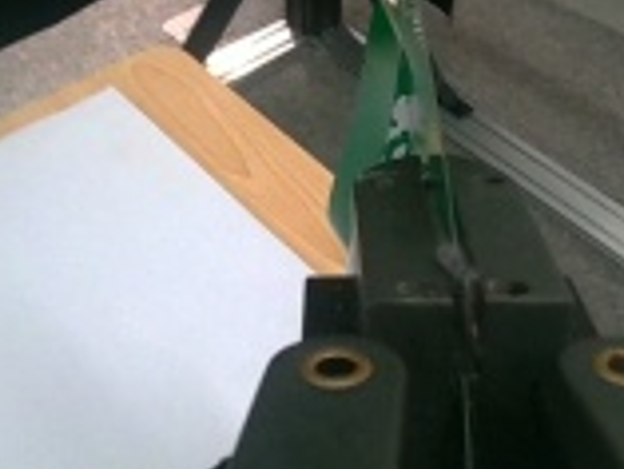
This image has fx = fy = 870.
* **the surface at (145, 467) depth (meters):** 0.385
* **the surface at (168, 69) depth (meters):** 0.572
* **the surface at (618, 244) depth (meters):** 1.280
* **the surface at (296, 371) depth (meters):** 0.072
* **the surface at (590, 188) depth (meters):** 1.353
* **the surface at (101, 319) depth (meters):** 0.434
